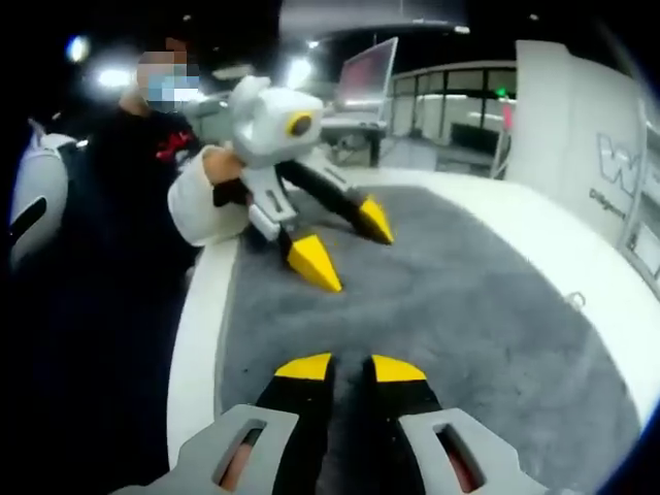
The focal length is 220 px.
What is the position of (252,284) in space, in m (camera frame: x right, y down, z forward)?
(-0.075, 0.022, 0.168)

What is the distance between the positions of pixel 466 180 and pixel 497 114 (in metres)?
3.22

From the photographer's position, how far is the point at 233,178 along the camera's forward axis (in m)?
0.20

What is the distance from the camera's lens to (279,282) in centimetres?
17.2

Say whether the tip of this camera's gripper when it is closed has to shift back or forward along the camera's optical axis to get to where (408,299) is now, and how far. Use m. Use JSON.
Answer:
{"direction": "forward", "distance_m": 0.032}

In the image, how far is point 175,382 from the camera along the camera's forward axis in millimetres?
91

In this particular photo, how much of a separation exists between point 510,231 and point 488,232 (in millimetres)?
72

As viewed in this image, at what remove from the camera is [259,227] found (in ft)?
0.56

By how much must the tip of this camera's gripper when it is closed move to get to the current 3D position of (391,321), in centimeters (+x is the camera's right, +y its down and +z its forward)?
(2.1, -1.1, 1.5)

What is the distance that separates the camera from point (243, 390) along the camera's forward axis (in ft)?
0.31

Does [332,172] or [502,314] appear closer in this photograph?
[502,314]

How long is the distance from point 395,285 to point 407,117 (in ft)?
17.08

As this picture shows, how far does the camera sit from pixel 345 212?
0.23m

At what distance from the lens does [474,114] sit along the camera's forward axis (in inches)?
102.07

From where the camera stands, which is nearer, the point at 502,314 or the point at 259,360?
the point at 259,360

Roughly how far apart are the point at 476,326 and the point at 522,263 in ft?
0.49

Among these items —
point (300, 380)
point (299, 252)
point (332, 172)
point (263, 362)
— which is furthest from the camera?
point (332, 172)

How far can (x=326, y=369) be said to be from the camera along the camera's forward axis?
96 mm

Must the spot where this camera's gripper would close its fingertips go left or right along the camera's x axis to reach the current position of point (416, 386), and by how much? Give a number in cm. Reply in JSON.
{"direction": "right", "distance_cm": 1.9}

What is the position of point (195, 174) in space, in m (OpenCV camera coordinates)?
(-0.170, -0.094, 0.196)

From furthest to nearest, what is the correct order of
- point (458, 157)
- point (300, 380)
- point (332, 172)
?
point (458, 157) > point (332, 172) > point (300, 380)

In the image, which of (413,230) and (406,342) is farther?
(413,230)

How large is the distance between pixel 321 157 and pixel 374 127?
1.005ft

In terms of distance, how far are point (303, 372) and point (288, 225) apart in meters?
0.12

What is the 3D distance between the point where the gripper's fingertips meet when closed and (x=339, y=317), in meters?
0.03

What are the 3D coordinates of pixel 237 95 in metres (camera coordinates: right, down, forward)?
(-0.091, -0.138, 0.132)

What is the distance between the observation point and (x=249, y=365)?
0.359 ft
